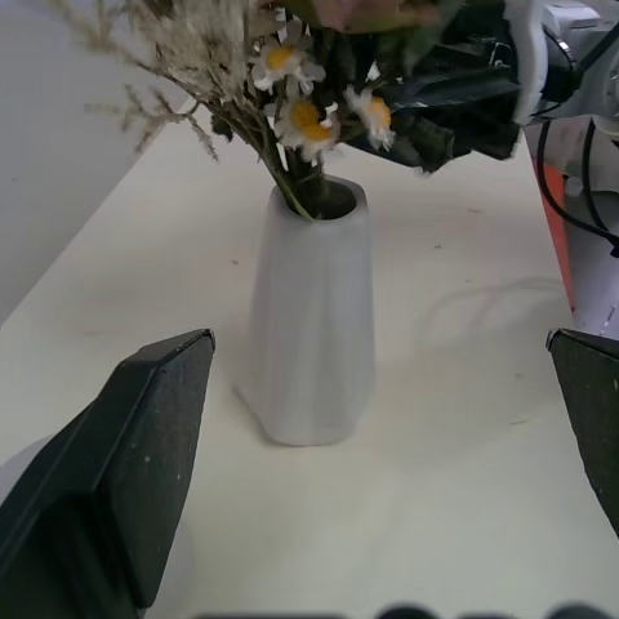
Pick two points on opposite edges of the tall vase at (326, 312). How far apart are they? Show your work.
Physical size ≈ 5.8 cm
Edge pixels: (252, 308), (373, 316)
Apparent size = √((373 - 252)² + (316 - 308)²) = 121 px
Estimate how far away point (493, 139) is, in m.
0.20
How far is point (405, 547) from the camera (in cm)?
24.9
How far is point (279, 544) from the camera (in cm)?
24.7
